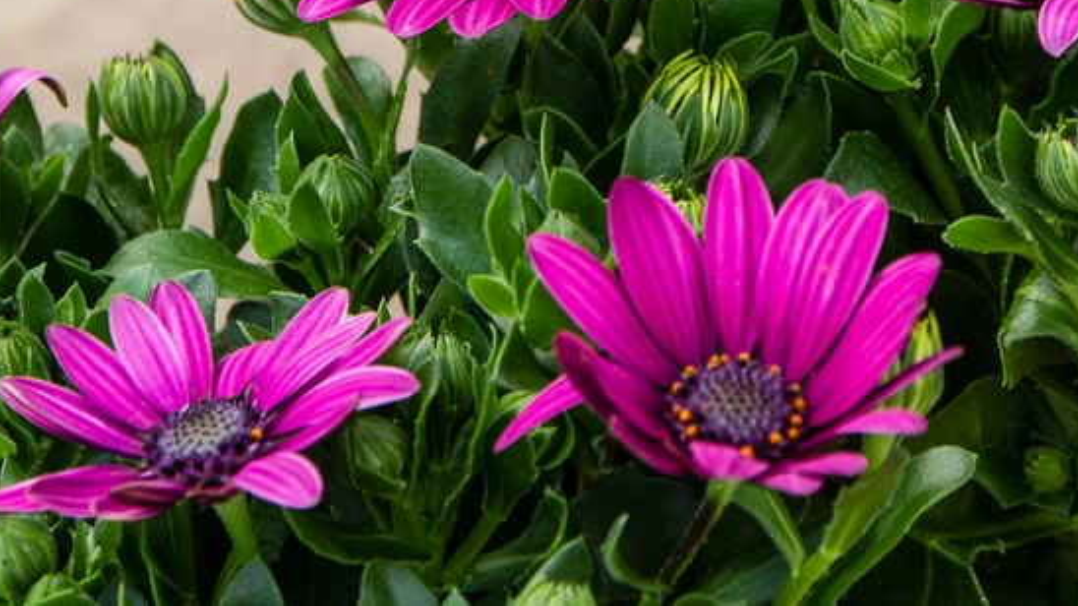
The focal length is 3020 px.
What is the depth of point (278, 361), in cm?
31.7
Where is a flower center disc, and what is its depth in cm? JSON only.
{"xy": [736, 406], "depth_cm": 30.1}
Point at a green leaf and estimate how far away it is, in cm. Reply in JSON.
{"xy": [193, 258], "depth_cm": 35.1}
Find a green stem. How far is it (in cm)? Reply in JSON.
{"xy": [927, 154], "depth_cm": 35.5}
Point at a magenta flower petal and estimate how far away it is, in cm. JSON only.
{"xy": [659, 268], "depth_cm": 30.4}
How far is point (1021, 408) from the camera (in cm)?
35.7
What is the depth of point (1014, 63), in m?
0.362
